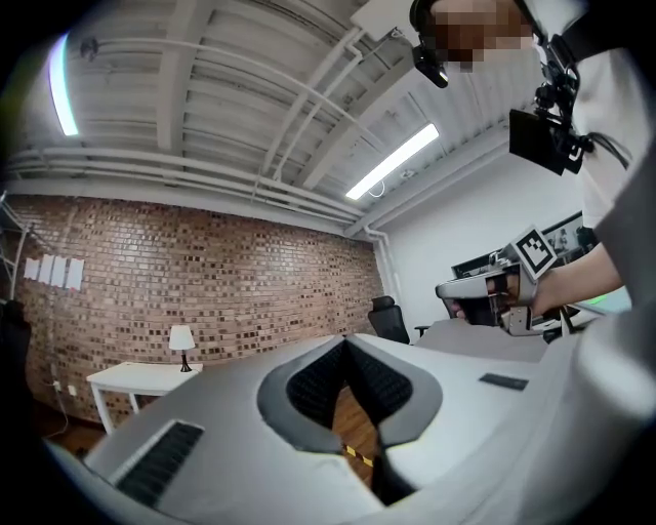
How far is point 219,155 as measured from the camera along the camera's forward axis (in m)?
1.338

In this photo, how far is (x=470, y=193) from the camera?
1.820 meters

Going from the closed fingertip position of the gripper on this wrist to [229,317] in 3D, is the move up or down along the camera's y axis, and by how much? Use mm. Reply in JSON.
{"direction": "down", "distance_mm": 515}

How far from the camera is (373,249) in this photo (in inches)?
129.57

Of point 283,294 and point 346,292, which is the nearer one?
point 283,294

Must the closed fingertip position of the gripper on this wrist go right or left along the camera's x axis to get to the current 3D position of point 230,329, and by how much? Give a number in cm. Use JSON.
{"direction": "left", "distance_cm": 104.4}

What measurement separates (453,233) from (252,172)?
302.5cm

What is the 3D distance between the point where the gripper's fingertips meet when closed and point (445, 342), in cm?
115.1

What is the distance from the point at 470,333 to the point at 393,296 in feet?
6.082

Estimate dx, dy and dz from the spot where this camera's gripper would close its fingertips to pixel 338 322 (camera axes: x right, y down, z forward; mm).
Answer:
(18, 842, 1989)

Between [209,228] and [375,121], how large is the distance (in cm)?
216.7

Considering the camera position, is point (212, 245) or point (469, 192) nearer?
point (212, 245)

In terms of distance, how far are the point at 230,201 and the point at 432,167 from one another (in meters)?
2.711

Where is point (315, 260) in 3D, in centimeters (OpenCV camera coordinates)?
(-31.1, 2.0, 219.9)

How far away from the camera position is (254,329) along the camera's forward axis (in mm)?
1402

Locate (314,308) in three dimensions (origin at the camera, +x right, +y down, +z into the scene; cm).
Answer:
(-29.5, 63.2, 194.0)

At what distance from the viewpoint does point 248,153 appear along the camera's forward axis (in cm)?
144.8

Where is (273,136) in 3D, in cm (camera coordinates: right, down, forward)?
(-68.9, -132.7, 134.0)

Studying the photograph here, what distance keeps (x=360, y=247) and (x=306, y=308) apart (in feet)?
5.377

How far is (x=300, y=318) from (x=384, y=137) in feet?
7.971

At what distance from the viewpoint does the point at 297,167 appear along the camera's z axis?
6.052ft

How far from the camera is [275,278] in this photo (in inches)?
68.34

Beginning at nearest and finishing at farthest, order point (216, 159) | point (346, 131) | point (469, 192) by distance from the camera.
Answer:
point (346, 131), point (216, 159), point (469, 192)

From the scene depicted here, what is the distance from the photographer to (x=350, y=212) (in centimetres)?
249.9

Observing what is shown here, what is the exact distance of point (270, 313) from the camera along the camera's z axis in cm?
156.7

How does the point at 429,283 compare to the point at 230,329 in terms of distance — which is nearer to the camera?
the point at 230,329

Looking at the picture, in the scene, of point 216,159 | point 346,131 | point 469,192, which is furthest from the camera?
point 469,192
